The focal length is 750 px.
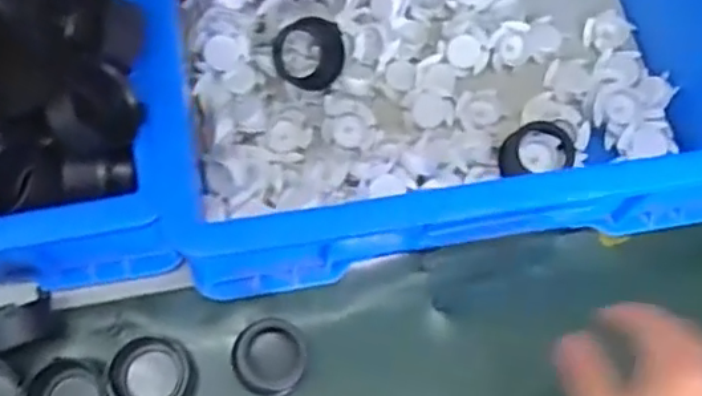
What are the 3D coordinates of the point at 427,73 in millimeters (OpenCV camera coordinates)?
(61, -98, 600)

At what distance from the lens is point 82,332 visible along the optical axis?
51.4 cm

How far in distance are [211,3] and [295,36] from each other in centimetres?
7.3

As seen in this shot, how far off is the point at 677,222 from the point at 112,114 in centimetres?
41.5

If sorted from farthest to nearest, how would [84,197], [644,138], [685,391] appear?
[644,138] > [84,197] > [685,391]

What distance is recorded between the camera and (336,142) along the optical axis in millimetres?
579

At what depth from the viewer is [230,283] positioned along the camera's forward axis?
20.56 inches

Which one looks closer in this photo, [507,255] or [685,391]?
[685,391]

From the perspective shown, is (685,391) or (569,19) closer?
(685,391)

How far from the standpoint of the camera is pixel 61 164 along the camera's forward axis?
0.438 metres

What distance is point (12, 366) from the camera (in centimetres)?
49.4

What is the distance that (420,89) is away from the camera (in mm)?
586

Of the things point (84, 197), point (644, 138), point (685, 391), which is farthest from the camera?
point (644, 138)

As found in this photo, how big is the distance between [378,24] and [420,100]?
0.071 m

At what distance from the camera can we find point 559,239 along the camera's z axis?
0.576m

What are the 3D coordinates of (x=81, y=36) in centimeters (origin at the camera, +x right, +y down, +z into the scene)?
(-17.2, -10.3, 47.8)

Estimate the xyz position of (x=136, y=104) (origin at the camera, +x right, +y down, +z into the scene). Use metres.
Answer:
(-0.131, -0.057, 0.456)

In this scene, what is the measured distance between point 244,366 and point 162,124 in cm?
17.2

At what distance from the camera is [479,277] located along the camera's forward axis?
55.5 centimetres

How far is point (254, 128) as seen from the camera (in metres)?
0.551

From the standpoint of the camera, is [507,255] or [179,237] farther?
[507,255]

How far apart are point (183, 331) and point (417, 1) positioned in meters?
0.324

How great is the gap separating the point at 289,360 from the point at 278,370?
1.0 centimetres
